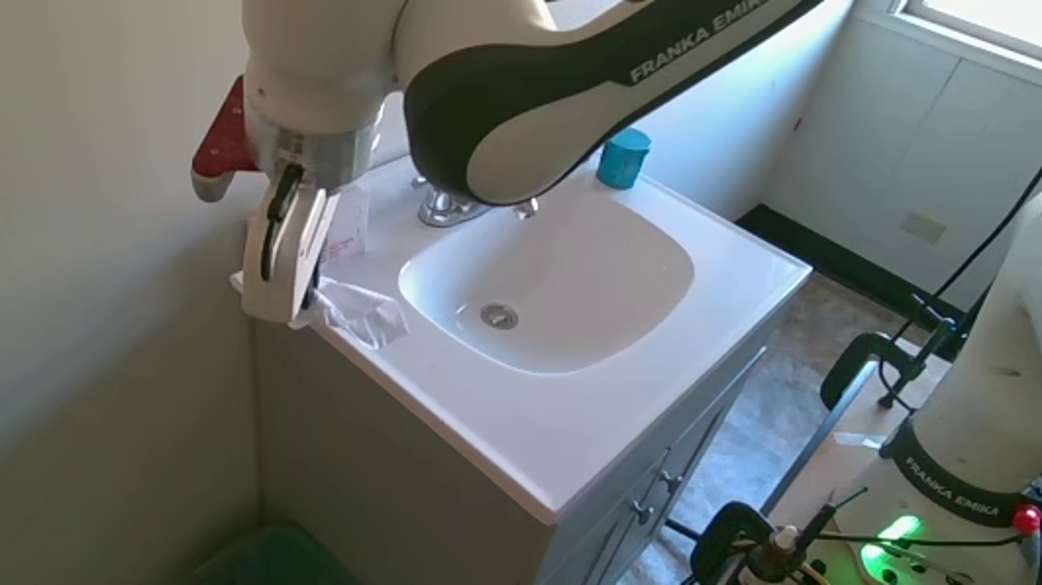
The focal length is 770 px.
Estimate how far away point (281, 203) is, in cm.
48.2
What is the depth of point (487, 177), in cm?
40.9
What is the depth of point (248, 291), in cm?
51.3
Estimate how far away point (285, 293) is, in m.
0.509
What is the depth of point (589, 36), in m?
0.390
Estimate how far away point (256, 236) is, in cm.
48.8
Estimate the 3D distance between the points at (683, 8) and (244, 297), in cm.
31.7
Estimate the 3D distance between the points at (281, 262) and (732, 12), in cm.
29.2
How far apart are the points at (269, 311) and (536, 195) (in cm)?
20.0
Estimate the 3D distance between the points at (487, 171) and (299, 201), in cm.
15.6
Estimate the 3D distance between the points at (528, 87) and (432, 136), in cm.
5.4
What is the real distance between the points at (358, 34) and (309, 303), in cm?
28.1
